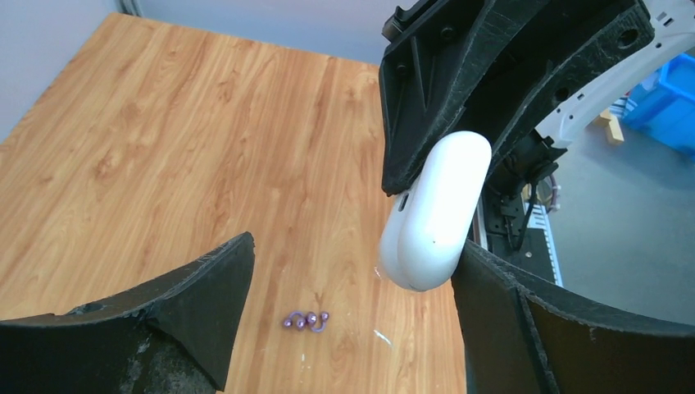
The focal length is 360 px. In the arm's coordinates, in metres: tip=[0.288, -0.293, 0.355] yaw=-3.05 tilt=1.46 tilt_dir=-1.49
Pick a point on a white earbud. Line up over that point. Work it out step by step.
White earbud: at (428, 225)
Spot straight below the gripper: (320, 363)
Gap right in the picture ≈ 0.023 m
Gap up in the picture ≈ -0.007 m, ignoring height (the point only appears above the landing spot because of the viewpoint)
Picture right, in the arm's axes = (cos(yaw), sin(yaw)) = (cos(-3.05), sin(-3.05)) = (-0.996, -0.091)
Picture up, in the arm's axes = (-sin(yaw), cos(yaw)) = (0.091, -0.996)
Move = gap right × picture right + gap up × picture up = 0.023 × (-0.996, -0.091) + (-0.007) × (0.091, -0.996) = (-0.024, 0.005) m
Target = tip + move = (0.288, -0.293) + (-0.024, 0.005) = (0.264, -0.288) m
Distance to move = √((-0.024)² + 0.005²) = 0.025 m
Lined up before the move (within 0.02 m)? 0.025 ≥ 0.02, so no
